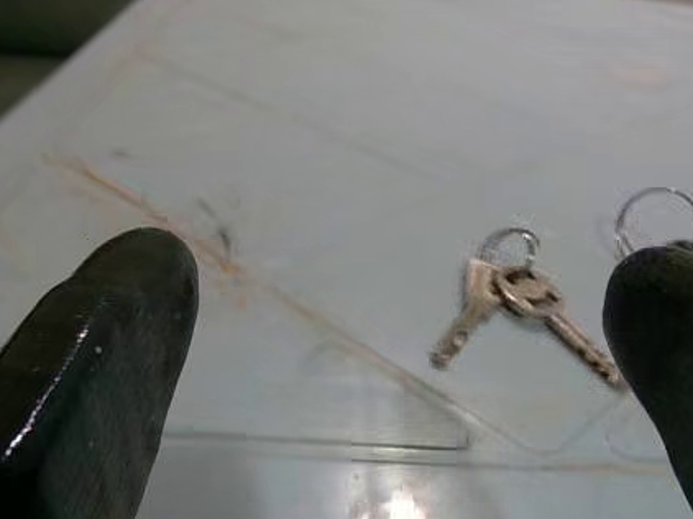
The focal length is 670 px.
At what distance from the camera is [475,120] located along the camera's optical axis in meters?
0.368

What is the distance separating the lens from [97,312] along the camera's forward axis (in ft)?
0.240

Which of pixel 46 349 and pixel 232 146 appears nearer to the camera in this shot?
pixel 46 349

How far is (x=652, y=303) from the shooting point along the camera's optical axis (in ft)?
0.303

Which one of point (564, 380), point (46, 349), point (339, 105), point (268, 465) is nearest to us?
point (46, 349)

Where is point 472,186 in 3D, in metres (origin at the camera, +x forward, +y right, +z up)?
(0.296, 0.056, 0.033)

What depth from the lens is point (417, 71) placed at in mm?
433

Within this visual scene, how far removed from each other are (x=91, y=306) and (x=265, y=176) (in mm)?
213

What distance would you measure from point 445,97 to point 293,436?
0.901 feet

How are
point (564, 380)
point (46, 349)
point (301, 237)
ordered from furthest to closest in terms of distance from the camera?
point (301, 237)
point (564, 380)
point (46, 349)

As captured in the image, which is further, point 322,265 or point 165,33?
point 165,33

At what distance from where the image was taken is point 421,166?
0.309 m

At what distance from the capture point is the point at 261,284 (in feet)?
0.721

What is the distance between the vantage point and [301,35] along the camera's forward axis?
18.63 inches

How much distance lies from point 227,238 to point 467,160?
135mm

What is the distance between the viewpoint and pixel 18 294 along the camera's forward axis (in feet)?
0.659

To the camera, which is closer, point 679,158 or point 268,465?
point 268,465

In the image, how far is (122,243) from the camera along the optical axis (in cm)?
9.2

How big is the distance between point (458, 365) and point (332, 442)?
4.9cm

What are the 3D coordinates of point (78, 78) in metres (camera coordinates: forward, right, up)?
(0.354, -0.144, 0.098)

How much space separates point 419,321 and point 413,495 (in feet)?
0.211

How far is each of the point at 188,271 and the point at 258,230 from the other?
15.0 centimetres

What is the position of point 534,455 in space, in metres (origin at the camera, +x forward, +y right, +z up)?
(0.176, 0.049, -0.051)
